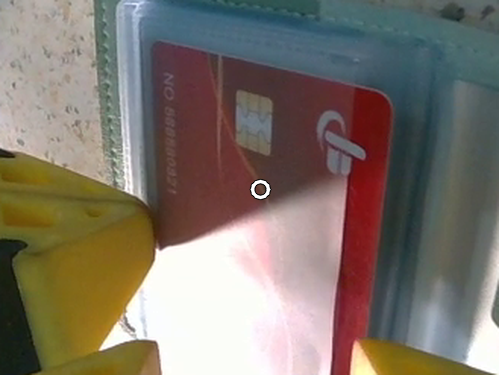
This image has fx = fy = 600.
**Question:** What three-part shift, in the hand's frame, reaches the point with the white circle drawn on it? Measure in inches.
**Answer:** right by 0 inches, up by 1 inch, forward by 1 inch

